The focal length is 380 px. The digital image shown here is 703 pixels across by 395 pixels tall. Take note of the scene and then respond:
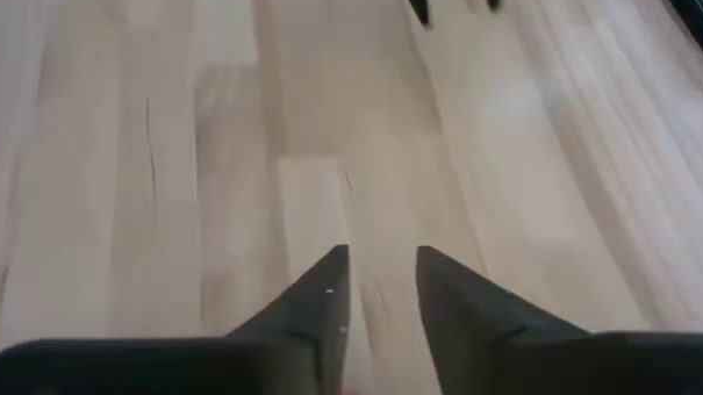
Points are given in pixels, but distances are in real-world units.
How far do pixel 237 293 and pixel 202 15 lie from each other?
21.6 centimetres

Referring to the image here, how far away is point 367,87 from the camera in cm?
30.4

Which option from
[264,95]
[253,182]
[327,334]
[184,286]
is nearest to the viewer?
[327,334]

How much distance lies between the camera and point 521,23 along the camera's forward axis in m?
0.388

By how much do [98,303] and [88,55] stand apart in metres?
0.170

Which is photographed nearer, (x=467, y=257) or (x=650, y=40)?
(x=467, y=257)

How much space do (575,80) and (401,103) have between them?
200mm

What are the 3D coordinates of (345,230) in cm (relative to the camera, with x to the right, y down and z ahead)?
(-0.4, 2.2, 25.1)

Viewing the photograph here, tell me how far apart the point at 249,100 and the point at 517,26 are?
28.8 cm

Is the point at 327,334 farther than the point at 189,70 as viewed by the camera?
No

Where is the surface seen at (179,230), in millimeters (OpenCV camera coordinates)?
(-103, 20, 226)

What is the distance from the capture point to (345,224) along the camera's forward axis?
253 mm

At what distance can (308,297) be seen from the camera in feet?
0.242

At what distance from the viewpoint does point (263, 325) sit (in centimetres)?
6.2

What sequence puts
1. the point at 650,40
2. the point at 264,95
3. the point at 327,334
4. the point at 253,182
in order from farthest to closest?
the point at 650,40 > the point at 264,95 > the point at 253,182 > the point at 327,334

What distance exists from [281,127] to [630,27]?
43.9 centimetres

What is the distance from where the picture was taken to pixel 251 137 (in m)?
0.262

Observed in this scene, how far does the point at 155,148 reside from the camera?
0.242 m

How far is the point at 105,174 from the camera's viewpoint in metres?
0.228

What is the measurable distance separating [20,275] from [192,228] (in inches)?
3.40

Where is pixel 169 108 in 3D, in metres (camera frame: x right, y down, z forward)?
(-0.123, -0.060, 0.256)

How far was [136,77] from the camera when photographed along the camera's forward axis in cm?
25.9

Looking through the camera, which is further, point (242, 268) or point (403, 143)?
point (403, 143)
